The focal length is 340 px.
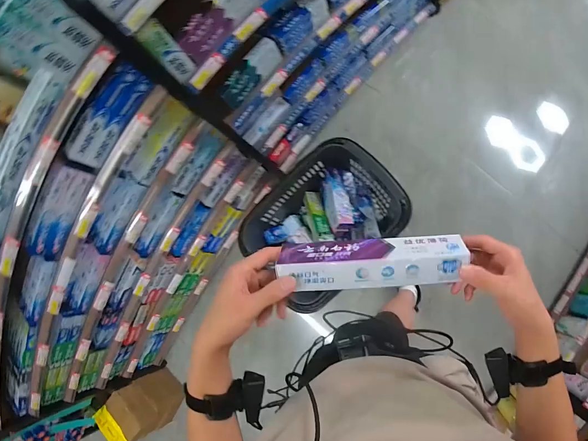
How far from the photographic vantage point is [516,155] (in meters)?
3.181

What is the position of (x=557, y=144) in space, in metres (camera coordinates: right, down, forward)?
(1.256, -0.406, 1.274)

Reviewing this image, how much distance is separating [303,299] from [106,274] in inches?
24.67

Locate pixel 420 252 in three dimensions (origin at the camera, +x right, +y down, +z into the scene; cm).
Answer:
(13.7, 3.5, 35.2)

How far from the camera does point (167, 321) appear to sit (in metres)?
1.419

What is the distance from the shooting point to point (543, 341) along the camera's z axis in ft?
1.026

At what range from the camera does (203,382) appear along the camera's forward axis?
1.238 feet

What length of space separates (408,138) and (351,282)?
1255 mm

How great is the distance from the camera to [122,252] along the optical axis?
90.1cm

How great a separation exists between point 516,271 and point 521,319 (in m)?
0.059

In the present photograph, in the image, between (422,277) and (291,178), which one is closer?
(422,277)

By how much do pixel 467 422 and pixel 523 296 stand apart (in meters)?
0.174

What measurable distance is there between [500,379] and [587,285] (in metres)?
1.083

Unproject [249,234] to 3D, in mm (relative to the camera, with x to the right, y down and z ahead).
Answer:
(-156, 46, 1168)

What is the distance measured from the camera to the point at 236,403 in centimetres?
39.4

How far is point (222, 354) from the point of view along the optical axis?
393 mm

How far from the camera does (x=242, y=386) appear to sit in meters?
0.400

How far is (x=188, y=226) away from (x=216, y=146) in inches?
12.80

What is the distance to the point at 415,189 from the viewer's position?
1437 millimetres
